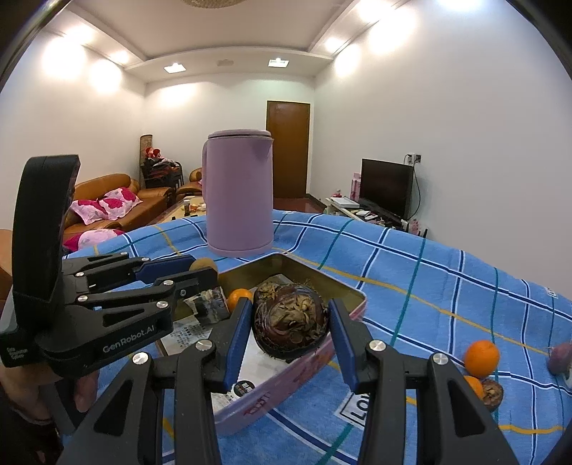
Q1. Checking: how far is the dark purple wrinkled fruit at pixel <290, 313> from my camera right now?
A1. 10.3 cm.

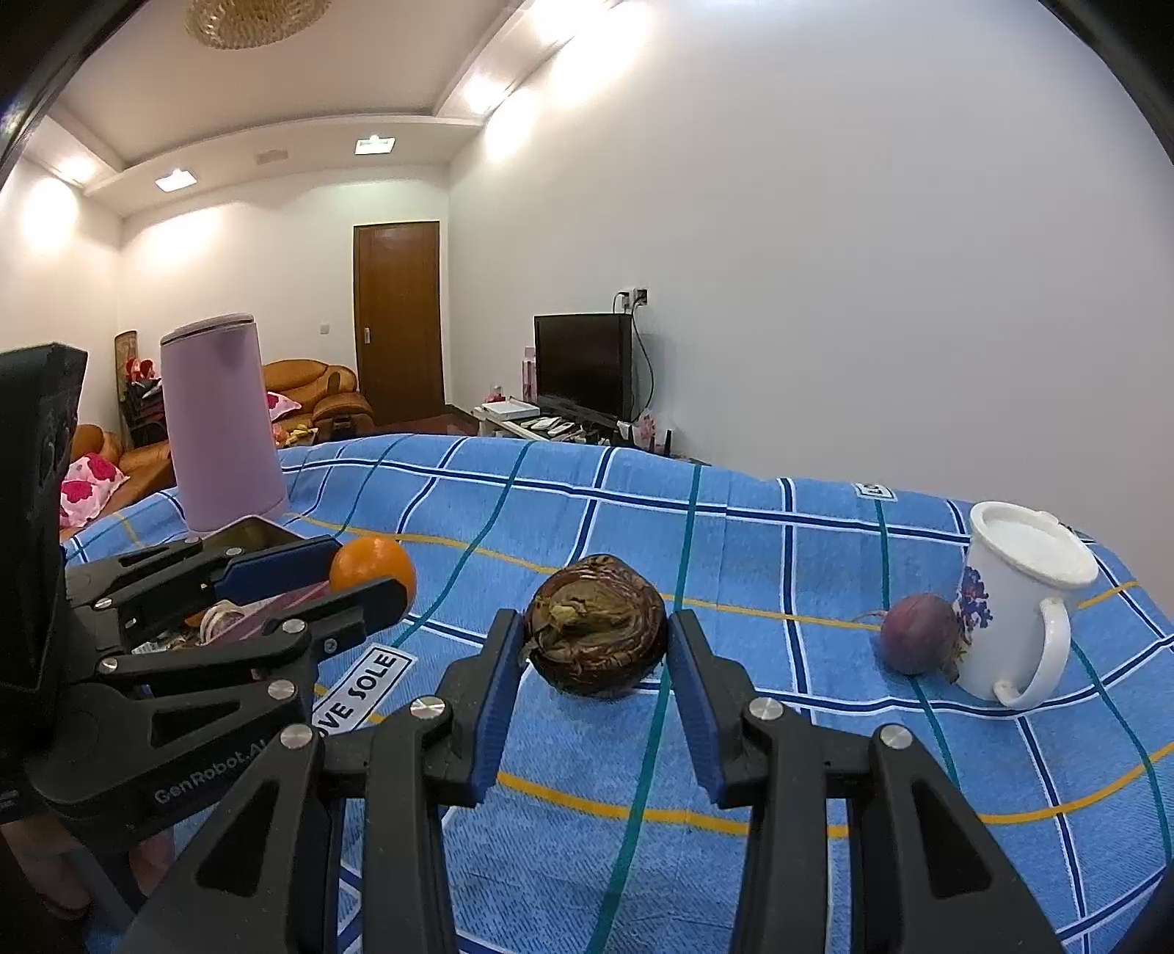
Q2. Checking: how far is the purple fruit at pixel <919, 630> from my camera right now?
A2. 19.2 cm.

